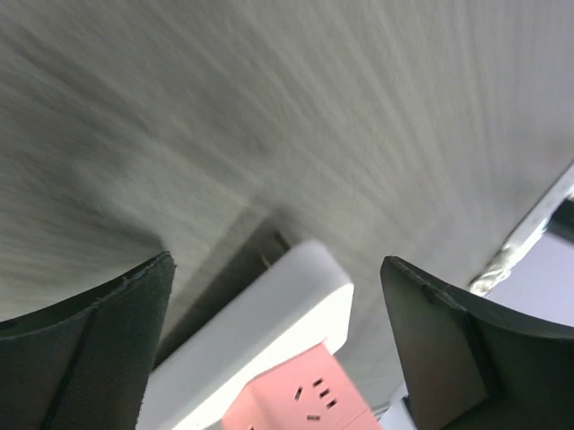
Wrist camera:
Input: Relative to the gripper, how far over to the left or right is the pink outlet cube? Report lengths in millimeters.
Output: right by 13 mm
